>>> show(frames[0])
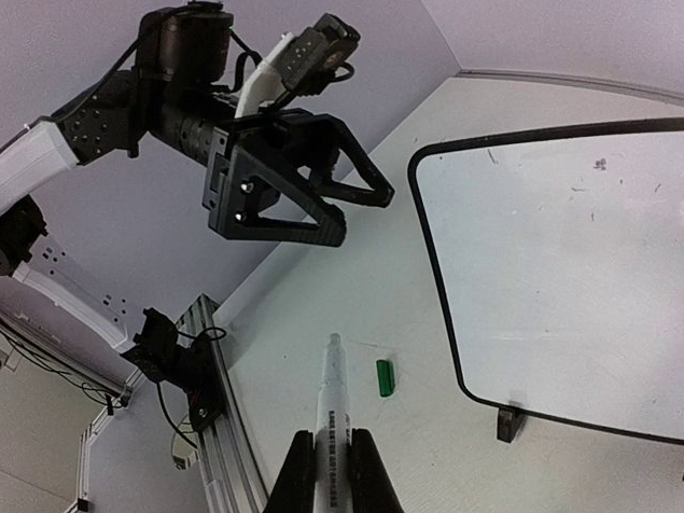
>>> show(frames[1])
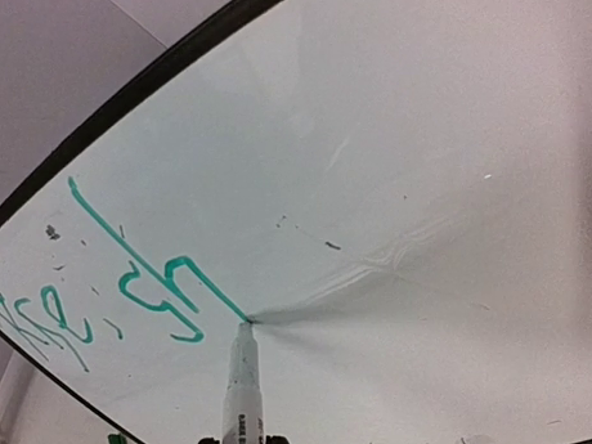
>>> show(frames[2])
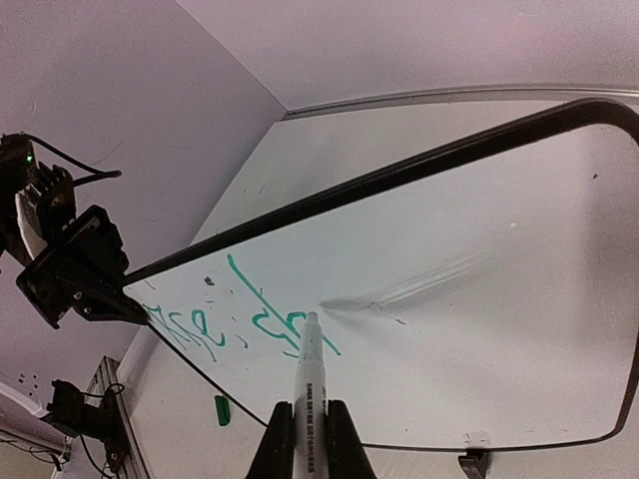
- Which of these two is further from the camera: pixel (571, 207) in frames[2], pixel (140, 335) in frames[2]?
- pixel (140, 335) in frames[2]
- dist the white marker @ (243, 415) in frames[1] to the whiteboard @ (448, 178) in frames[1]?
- 7.2 centimeters
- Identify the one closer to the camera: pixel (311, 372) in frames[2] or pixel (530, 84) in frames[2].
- pixel (311, 372) in frames[2]
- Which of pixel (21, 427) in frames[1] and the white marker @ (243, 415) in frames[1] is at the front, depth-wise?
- the white marker @ (243, 415) in frames[1]
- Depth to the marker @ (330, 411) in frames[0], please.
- 10.0 centimeters
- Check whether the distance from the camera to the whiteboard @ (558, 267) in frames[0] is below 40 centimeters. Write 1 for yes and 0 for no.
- 1
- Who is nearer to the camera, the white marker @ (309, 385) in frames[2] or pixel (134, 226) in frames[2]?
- the white marker @ (309, 385) in frames[2]
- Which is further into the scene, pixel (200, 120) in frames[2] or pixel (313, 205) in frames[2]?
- pixel (200, 120) in frames[2]
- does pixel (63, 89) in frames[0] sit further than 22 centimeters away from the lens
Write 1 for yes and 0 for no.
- 1
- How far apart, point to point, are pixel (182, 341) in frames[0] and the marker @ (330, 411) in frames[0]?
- 65.3 centimeters
